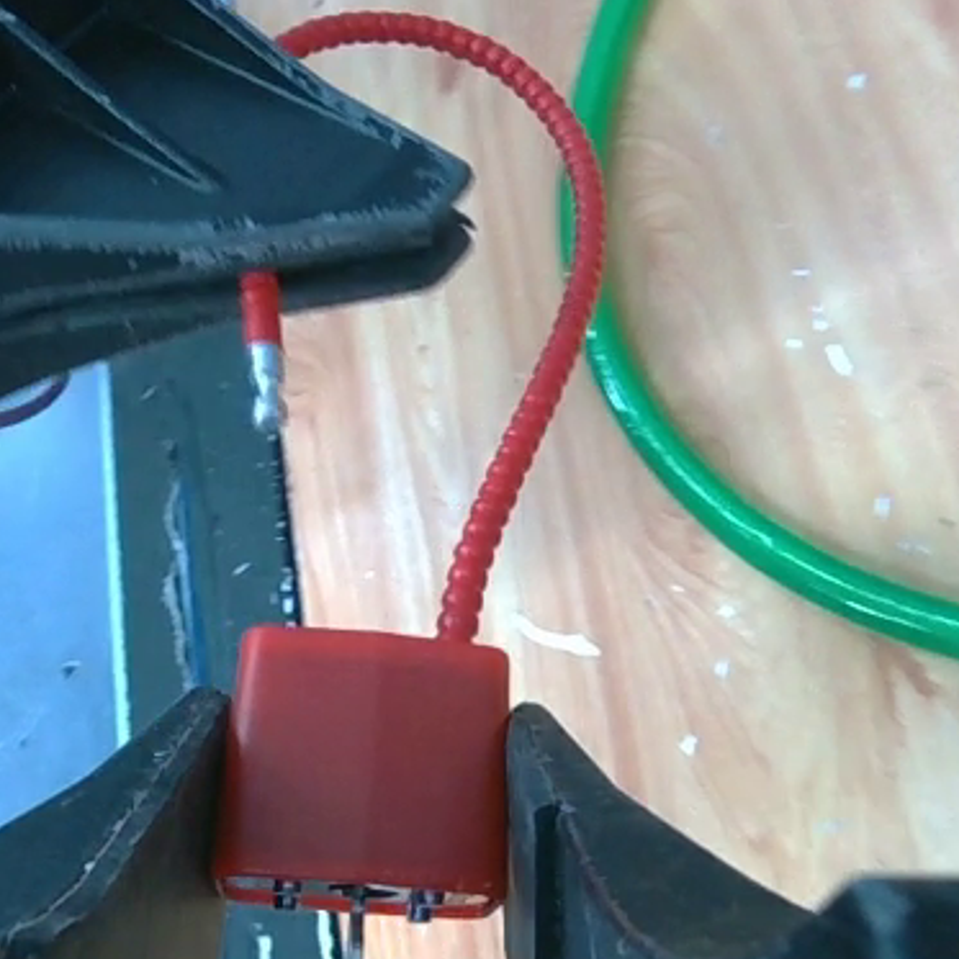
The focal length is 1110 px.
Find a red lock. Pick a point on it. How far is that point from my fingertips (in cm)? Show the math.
Where the fingertips would meet: at (366, 719), depth: about 14.9 cm
Red lock: at (363, 757), depth: about 12.7 cm
Ahead = object depth - fingertip depth = 12.7 - 14.9 = -2.2 cm
Right of the fingertips: about 0.1 cm
Down from the fingertips: about 0.2 cm
Straight-line distance = sqrt(ahead^2 + right^2 + down^2) = sqrt((-2.2)^2 + 0.1^2 + 0.2^2) = 2.2 cm
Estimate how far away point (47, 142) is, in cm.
17.2
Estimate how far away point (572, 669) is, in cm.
31.0
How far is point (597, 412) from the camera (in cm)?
31.6
